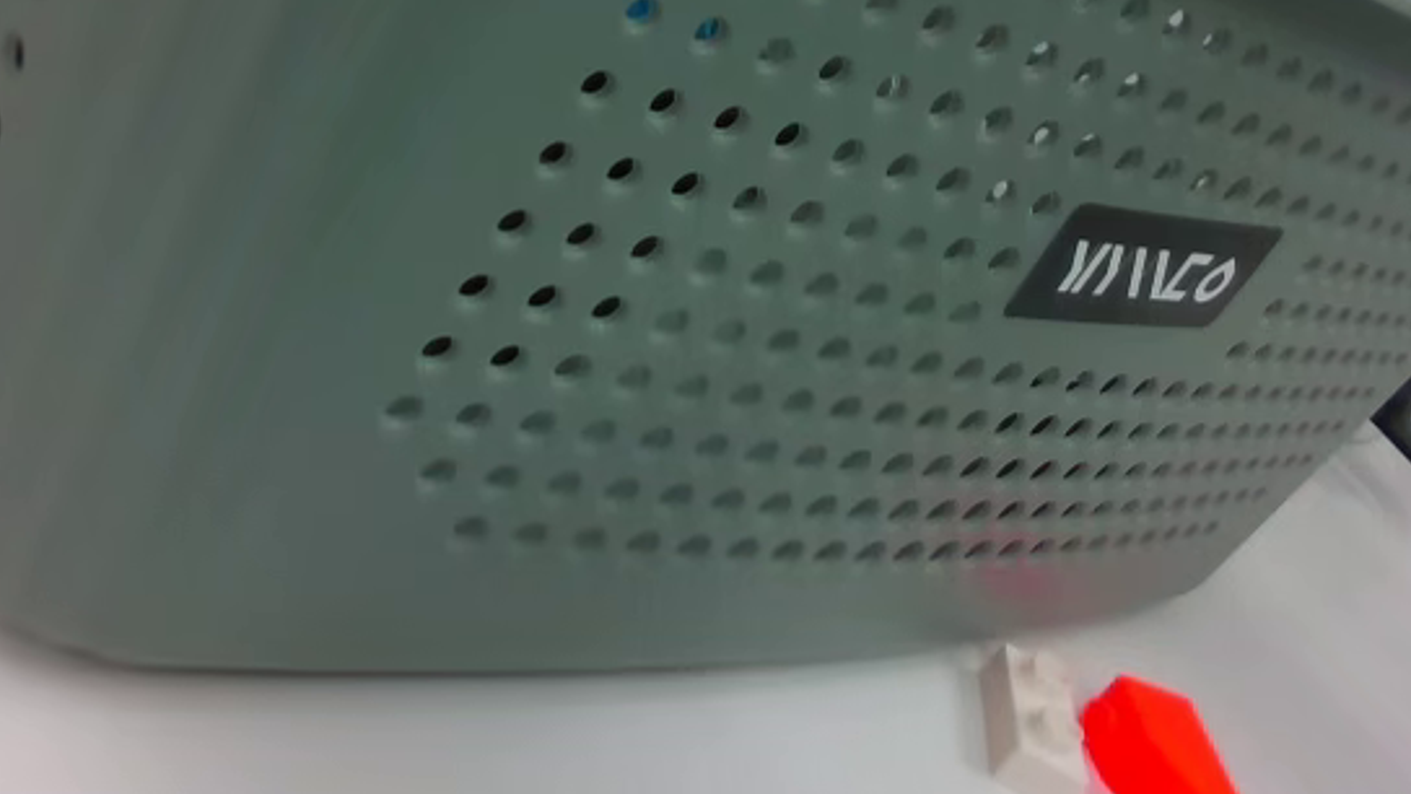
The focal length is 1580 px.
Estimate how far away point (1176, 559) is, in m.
0.36
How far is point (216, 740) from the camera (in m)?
0.22
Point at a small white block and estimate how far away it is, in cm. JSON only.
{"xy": [1033, 738], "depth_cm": 30.6}
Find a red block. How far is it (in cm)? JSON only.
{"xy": [1150, 745], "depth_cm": 31.8}
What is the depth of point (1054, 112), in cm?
21.4
